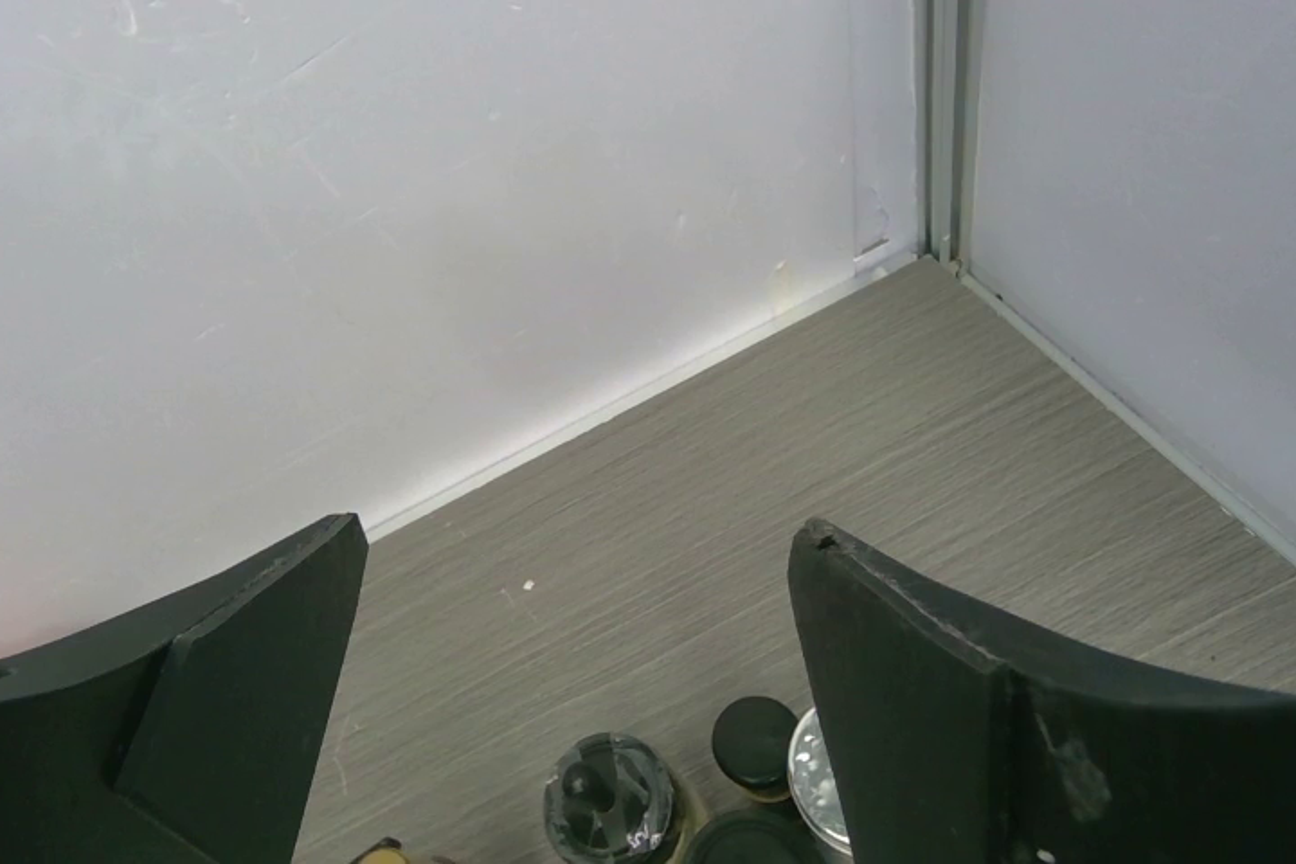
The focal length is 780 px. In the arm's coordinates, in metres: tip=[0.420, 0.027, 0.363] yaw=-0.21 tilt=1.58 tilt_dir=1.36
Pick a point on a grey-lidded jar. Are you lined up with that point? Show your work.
Grey-lidded jar: at (618, 818)
Where the gripper would land if lowered straight down: (776, 833)
Error right in the picture ≈ -0.067 m
Error up in the picture ≈ 0.012 m
Picture right, in the arm's axes = (cos(yaw), sin(yaw)) = (cos(-0.21), sin(-0.21)) = (0.978, -0.208)
Picture up, in the arm's axes = (-sin(yaw), cos(yaw)) = (0.208, 0.978)
Move = error right × picture right + error up × picture up = -0.067 × (0.978, -0.208) + 0.012 × (0.208, 0.978) = (-0.063, 0.026) m
Goal = tip + move = (0.420, 0.027) + (-0.063, 0.026) = (0.357, 0.053) m
Distance to move = √((-0.063)² + 0.026²) = 0.068 m
Lined up (within 0.02 m)? 0.068 ≥ 0.02, so no
